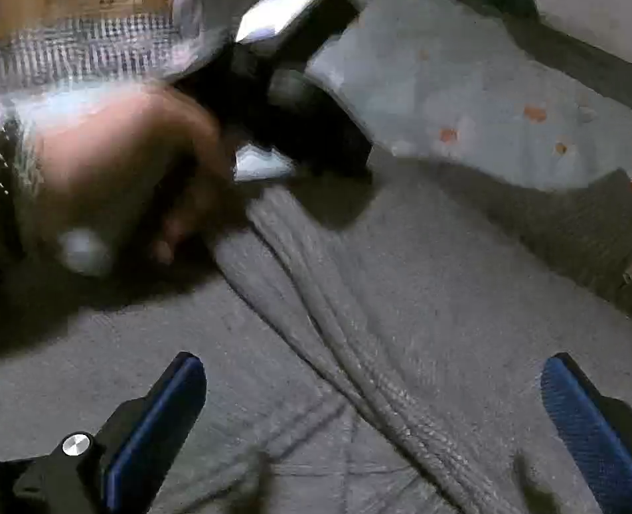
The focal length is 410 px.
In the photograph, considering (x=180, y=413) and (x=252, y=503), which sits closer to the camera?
(x=180, y=413)

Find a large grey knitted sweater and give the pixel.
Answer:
[376, 381]

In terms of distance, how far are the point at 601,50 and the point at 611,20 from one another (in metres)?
0.186

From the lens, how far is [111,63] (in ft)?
1.671

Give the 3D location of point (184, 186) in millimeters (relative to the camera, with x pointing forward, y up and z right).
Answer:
(205, 36, -70)

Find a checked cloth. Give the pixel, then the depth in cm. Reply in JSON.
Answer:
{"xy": [78, 49], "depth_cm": 51.2}

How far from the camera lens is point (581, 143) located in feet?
1.218

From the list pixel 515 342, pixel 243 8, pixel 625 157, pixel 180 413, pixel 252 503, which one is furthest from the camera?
pixel 243 8

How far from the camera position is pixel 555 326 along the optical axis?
0.622 feet

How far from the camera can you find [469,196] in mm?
282

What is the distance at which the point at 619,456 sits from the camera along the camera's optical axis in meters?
0.057

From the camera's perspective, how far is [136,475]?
71 millimetres

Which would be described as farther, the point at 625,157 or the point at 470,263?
the point at 625,157

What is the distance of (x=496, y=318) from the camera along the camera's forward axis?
0.189m

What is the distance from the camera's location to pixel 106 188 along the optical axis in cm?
17.3

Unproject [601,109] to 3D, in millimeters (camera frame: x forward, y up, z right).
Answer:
(444, 211, 395)

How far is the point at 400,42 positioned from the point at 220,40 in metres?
0.367

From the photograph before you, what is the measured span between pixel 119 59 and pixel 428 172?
50.9 centimetres

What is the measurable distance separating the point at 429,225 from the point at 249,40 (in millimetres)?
158
